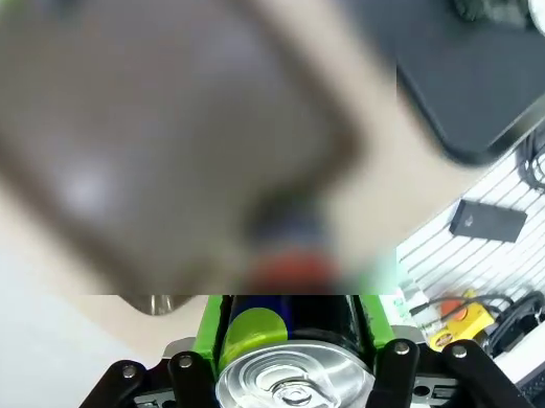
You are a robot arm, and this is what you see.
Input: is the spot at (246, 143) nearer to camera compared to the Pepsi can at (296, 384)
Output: no
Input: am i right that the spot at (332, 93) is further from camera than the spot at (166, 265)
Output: no
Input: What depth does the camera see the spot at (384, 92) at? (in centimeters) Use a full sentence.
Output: From the viewpoint of this photo, the spot at (384, 92) is 31.3 cm away.
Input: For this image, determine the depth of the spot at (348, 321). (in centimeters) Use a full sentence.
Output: From the lens, the spot at (348, 321) is about 11.6 cm away.
